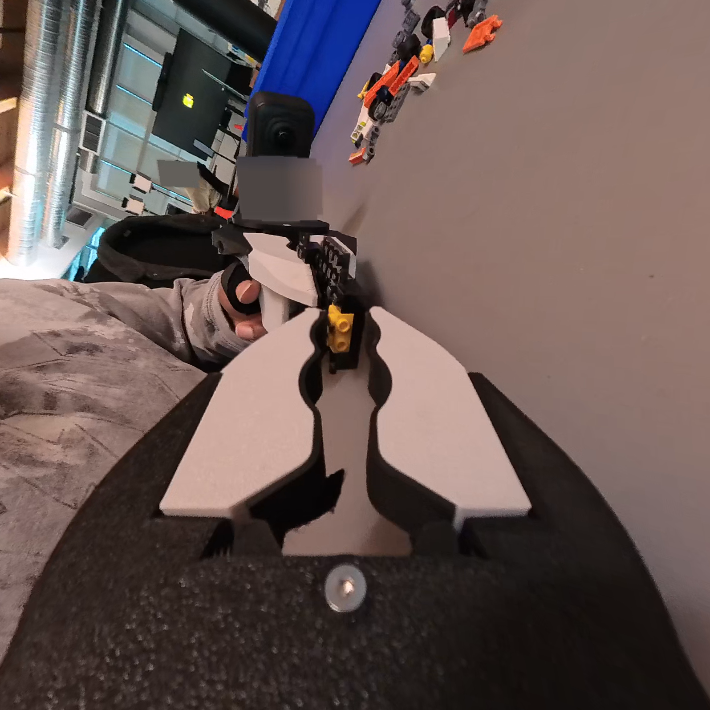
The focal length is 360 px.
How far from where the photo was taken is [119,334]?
0.344 metres

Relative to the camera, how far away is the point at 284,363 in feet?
0.320

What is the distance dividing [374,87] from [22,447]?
43.6cm

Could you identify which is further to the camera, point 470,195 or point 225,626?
point 470,195

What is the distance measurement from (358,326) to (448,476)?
0.077 metres

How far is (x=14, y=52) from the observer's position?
3841mm

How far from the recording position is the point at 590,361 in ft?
0.417

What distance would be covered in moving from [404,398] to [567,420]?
75mm

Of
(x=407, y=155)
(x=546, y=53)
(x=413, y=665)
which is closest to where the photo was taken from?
(x=413, y=665)

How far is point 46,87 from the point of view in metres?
4.118

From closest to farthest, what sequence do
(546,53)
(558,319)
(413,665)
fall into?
(413,665) < (558,319) < (546,53)

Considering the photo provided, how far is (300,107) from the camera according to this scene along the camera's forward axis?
0.772ft

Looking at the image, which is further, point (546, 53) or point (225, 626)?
point (546, 53)

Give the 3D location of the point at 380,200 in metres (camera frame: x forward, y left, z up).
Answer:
(0.297, -0.021, 0.132)

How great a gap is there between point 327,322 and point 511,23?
23.4 centimetres

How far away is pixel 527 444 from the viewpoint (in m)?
0.077

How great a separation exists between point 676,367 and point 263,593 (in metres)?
0.123

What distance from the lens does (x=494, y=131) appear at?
0.656 feet

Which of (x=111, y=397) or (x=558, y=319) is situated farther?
(x=111, y=397)

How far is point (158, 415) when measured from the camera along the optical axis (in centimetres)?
30.5

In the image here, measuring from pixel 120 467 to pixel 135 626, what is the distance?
3.2 centimetres

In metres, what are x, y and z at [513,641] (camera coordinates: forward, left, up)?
(0.047, -0.020, -0.035)

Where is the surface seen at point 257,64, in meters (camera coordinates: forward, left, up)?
(2.340, 0.677, 2.017)
